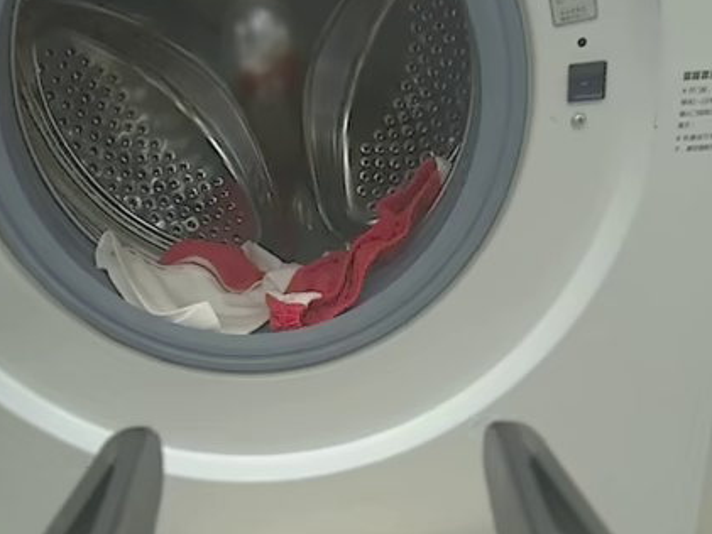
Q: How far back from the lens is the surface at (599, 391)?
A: 54.5 centimetres
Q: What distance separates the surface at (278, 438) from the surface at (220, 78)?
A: 36.8 centimetres
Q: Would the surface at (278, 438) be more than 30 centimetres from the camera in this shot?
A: yes
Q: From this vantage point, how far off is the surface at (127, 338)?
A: 52.4 centimetres
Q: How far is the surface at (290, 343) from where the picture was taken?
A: 53.2 centimetres
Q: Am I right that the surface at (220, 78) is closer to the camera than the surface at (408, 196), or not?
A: no
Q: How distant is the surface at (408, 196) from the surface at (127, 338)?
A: 22.6 centimetres
